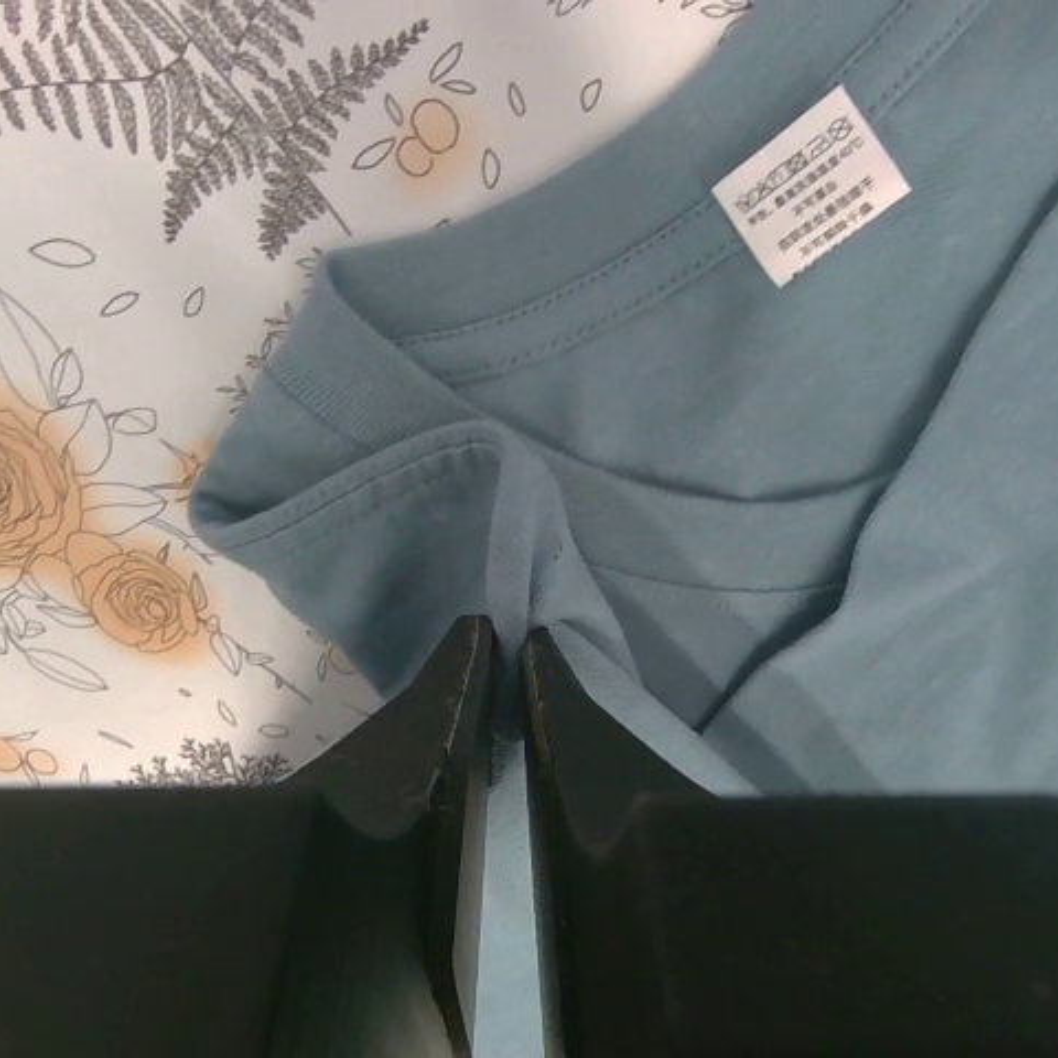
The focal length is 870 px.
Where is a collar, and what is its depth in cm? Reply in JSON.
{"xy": [510, 497], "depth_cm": 16.7}
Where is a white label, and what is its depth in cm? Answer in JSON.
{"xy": [812, 197], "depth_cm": 13.9}
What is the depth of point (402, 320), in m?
0.17
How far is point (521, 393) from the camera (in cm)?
16.9
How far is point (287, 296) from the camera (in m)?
0.17
